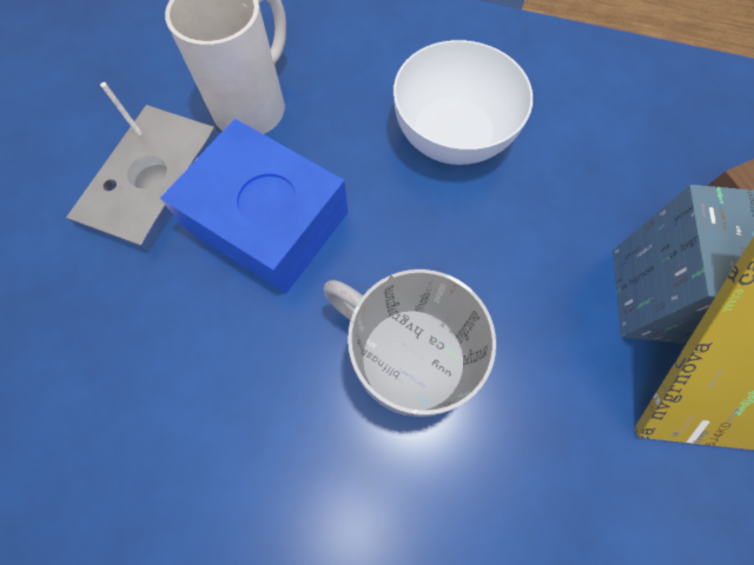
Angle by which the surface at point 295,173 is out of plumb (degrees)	90
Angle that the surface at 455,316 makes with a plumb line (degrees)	7
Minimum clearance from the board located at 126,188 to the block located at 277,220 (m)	0.02
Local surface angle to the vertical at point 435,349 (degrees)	90
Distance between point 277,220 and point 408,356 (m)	0.14
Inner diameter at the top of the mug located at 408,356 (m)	0.09
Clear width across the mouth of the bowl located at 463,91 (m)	0.11
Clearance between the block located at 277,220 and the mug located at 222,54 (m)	0.02
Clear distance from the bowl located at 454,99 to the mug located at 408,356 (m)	0.12
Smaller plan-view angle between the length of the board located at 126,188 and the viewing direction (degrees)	20
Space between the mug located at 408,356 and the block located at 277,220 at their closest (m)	0.03
